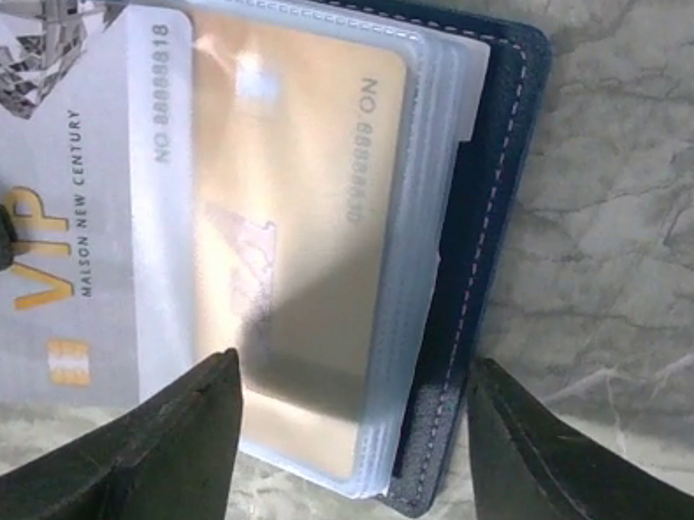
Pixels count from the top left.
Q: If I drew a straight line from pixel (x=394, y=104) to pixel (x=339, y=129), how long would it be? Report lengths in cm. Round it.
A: 1
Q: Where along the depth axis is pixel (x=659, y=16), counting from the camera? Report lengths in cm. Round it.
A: 12
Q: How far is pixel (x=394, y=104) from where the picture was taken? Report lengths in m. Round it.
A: 0.12
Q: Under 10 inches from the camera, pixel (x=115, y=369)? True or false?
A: True
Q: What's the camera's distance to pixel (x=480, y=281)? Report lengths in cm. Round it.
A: 14
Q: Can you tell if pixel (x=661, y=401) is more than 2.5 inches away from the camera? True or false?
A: True
